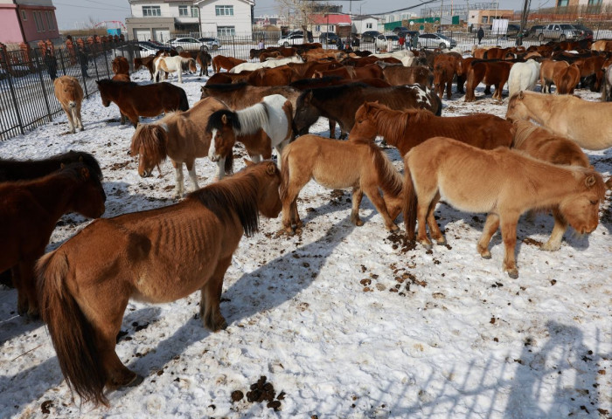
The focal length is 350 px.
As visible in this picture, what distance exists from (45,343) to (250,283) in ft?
7.32

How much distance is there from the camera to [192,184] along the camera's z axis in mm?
7055

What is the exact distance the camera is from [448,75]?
1502 cm

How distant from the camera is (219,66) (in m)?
21.3

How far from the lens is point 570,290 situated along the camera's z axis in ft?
13.7

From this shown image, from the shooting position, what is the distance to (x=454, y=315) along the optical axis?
12.7ft

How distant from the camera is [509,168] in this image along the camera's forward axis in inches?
169

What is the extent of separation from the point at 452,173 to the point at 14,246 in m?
4.95

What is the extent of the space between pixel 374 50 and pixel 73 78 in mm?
32152

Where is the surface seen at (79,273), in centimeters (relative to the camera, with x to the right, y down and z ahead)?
(-165, 47, 255)

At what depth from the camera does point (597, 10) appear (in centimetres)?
4884

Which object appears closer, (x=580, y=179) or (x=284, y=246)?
(x=580, y=179)

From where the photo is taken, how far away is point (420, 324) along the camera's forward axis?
3762 millimetres

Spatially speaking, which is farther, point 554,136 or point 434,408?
point 554,136

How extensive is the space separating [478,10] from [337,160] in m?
87.5

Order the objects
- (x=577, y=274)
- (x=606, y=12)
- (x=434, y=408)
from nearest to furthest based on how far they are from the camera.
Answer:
(x=434, y=408), (x=577, y=274), (x=606, y=12)

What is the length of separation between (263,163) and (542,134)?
15.0 ft

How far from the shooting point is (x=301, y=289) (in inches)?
173

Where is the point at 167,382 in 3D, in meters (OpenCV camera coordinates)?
(-1.26, 1.58, 3.17)

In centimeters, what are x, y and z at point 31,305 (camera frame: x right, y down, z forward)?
(-305, 106, 387)

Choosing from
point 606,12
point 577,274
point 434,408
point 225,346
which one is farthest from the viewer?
point 606,12

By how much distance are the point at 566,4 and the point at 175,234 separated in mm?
86117

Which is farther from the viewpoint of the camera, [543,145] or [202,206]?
[543,145]
